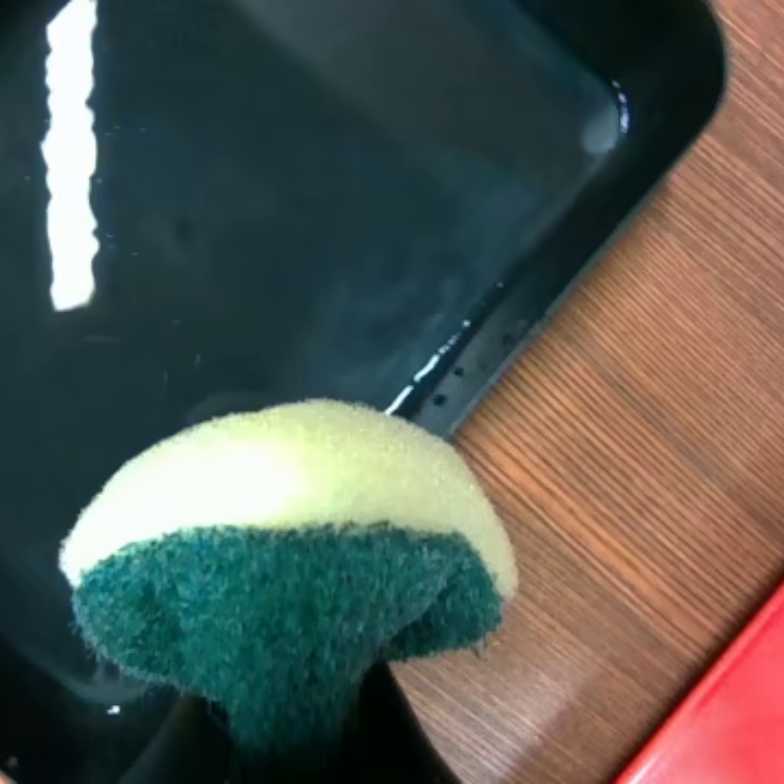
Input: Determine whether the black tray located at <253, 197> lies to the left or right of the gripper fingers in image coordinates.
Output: left
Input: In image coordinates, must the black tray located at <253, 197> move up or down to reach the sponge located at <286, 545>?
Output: down
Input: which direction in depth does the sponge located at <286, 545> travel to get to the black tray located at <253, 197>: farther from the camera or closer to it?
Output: farther
